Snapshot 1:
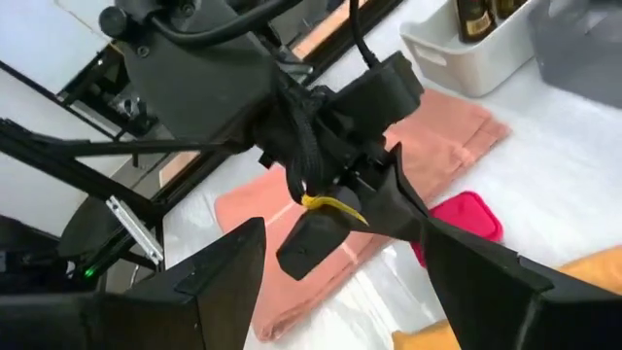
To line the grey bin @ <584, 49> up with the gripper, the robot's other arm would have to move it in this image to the left.
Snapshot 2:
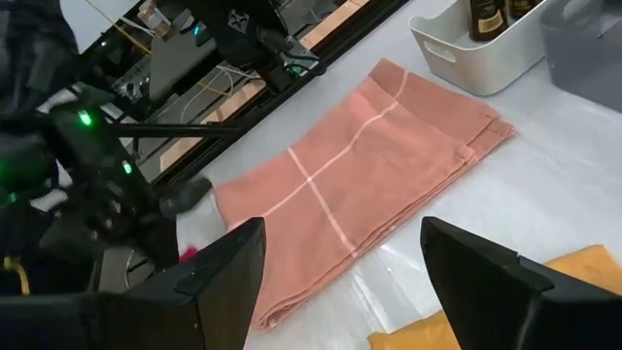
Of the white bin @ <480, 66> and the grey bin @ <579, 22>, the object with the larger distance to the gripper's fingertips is the grey bin.
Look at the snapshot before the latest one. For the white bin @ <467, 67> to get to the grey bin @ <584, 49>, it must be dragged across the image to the right.
